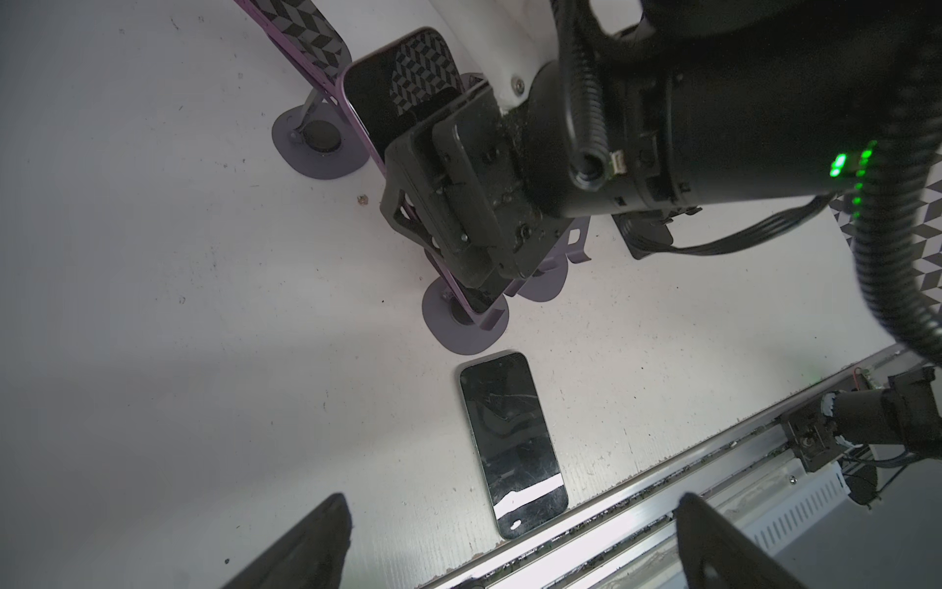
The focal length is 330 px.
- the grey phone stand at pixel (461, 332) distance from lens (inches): 12.8
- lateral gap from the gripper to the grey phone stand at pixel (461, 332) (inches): left: 1.5
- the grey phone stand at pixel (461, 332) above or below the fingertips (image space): above
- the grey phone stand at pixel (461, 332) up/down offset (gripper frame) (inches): down: 2.8
